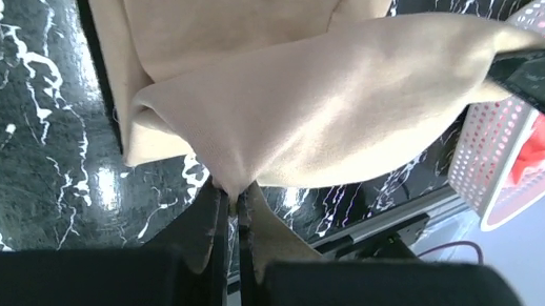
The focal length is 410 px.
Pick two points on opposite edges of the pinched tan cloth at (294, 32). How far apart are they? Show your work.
True span: about 23.1 cm
Opposite edges: (98, 32), (528, 32)
Apparent span = 528 - 98 = 430 px
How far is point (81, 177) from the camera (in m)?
0.298
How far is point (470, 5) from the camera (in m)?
0.412
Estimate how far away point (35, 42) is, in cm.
22.9
